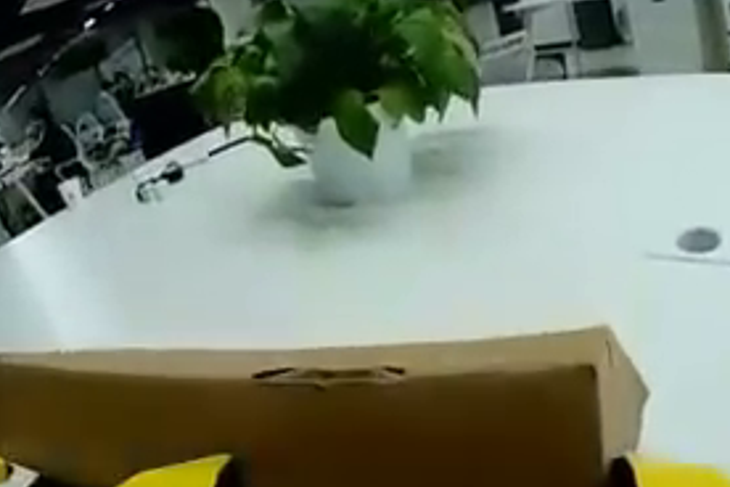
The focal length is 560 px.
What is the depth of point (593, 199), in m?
0.573
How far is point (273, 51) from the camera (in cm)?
59.4
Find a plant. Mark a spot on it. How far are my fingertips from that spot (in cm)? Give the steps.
Where the fingertips would meet: at (469, 449), depth ≈ 12.8 cm
Plant: at (347, 51), depth ≈ 61.6 cm
Forward = object depth - fingertip depth = 61.6 - 12.8 = 48.8 cm
Right of the fingertips ≈ -9.8 cm
Down from the fingertips ≈ -25.0 cm
Straight-line distance = sqrt(forward^2 + right^2 + down^2) = sqrt(48.8^2 + (-9.8)^2 + (-25.0)^2) = 55.7 cm
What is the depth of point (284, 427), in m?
0.116
